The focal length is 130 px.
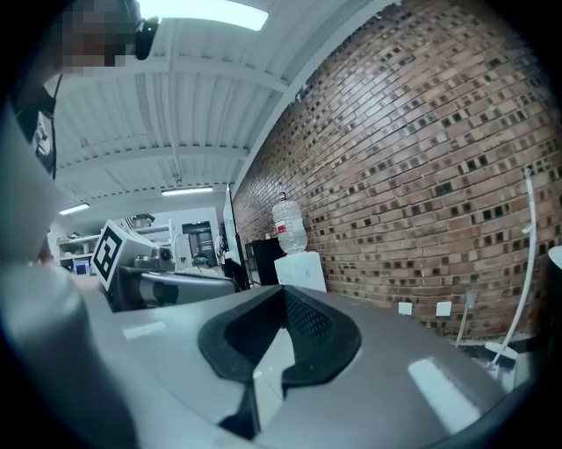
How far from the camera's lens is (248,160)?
2.37 metres

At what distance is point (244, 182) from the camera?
273.5 cm

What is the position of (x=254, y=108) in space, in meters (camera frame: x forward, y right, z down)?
(1.572, -0.430, -1.677)

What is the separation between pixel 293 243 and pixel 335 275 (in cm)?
47.4

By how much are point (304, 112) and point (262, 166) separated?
3.391ft

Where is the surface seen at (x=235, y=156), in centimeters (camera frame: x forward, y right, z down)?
(235.4, -93.0, -128.7)

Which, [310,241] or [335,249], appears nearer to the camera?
[335,249]

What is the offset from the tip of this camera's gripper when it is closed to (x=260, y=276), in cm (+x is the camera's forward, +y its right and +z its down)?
(133.8, -25.8, 56.9)

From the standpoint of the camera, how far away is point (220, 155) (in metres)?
2.19

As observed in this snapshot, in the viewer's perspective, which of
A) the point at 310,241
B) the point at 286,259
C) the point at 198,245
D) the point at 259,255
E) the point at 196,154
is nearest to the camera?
the point at 286,259

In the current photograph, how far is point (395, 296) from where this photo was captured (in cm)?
64.3

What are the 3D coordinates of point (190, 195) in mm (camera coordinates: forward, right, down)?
(3555, -2867, -814)

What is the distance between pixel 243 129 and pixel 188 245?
4.13 m

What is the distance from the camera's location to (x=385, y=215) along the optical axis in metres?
0.68

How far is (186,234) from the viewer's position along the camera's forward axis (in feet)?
13.27

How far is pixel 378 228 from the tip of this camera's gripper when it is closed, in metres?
0.87

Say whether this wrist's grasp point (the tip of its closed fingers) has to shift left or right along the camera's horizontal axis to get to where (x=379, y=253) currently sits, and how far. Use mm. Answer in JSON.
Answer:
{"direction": "right", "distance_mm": 627}

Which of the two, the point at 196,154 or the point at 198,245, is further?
the point at 198,245

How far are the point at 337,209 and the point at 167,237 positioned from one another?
414.6 centimetres

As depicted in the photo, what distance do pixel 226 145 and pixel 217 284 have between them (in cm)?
275.8

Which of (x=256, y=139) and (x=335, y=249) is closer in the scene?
(x=335, y=249)

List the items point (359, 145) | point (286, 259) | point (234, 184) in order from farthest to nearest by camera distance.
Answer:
point (234, 184), point (286, 259), point (359, 145)

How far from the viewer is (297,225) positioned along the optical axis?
41.87 inches

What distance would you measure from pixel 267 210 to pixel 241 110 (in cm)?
156.7

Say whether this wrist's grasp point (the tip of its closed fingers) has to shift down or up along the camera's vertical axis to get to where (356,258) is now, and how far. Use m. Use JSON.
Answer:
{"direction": "down", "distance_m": 0.210}

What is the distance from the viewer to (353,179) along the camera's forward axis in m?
0.83

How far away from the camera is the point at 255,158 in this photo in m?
2.10
